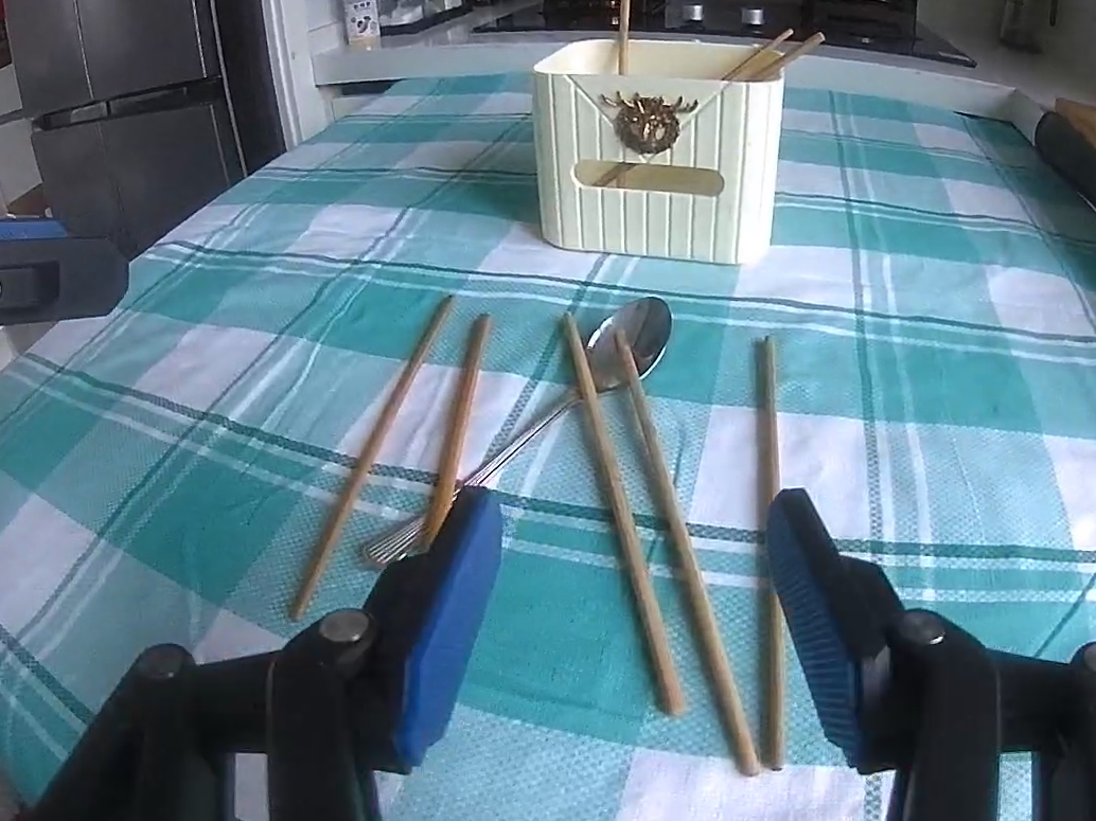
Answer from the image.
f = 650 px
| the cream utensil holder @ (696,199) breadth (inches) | 6.2 |
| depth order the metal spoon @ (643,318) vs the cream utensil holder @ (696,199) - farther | cream utensil holder |
